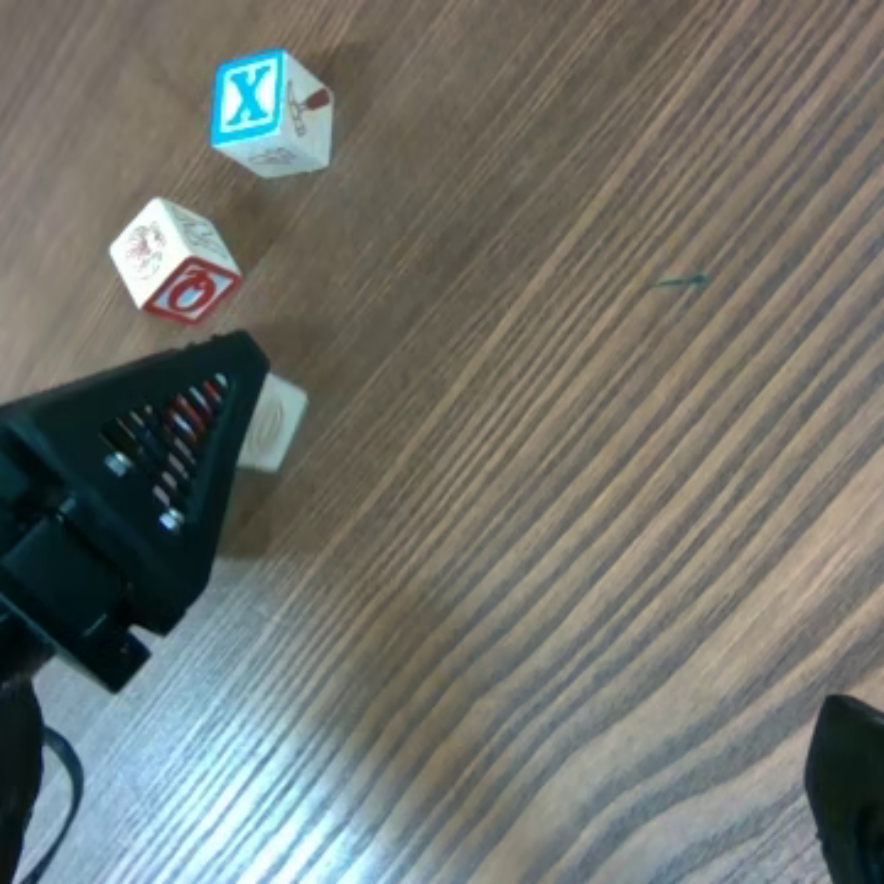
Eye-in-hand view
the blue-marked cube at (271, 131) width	0.039 m.
